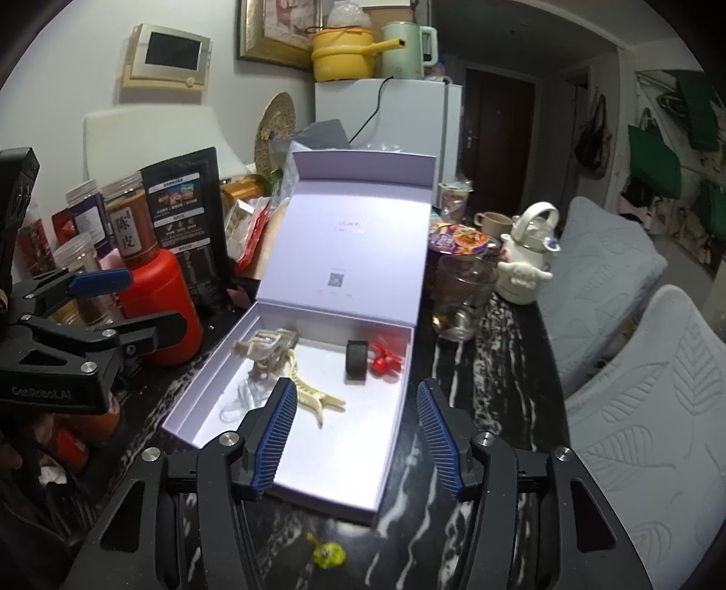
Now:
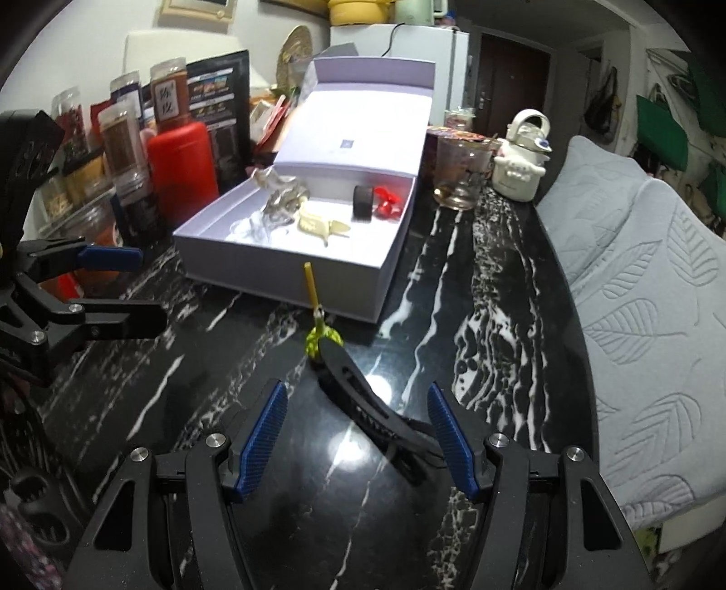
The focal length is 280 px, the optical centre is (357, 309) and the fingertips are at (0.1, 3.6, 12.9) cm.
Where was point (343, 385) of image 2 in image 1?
out of view
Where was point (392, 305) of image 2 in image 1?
[389, 499]
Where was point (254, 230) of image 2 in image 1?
[242, 399]
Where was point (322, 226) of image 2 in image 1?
[315, 402]
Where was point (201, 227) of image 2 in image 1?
[184, 413]
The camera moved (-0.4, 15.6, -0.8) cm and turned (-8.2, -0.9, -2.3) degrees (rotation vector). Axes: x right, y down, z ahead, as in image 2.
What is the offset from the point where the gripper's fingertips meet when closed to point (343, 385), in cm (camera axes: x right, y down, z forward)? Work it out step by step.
Same point in image 1: out of view, so can't triangulate
Estimated depth ≈ 16.9 cm
Right of the camera = (x − centre x) × depth ÷ focal length = (343 − 357) × 16.9 ÷ 280 = -0.8 cm
Down from the camera = (y − centre y) × depth ÷ focal length = (385 − 309) × 16.9 ÷ 280 = 4.6 cm
From the fingertips = (right, down, depth) − fingertips = (-0.8, 4.6, 16.9) − (0.1, 3.6, 12.9) = (-0.9, 1.0, 4.0) cm
Would closing now pinch that exact spot? no
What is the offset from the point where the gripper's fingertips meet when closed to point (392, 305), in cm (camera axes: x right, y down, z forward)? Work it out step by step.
Same point in image 1: (389, 499)
Lens distortion: too large to triangulate
Estimated depth ≈ 25.4 cm
Right of the camera = (x − centre x) × depth ÷ focal length = (392 − 357) × 25.4 ÷ 280 = 3.2 cm
Down from the camera = (y − centre y) × depth ÷ focal length = (305 − 309) × 25.4 ÷ 280 = -0.4 cm
From the fingertips = (right, down, depth) − fingertips = (3.2, -0.4, 25.4) − (0.1, 3.6, 12.9) = (3.1, -4.0, 12.5) cm
Would closing now pinch that exact spot? no
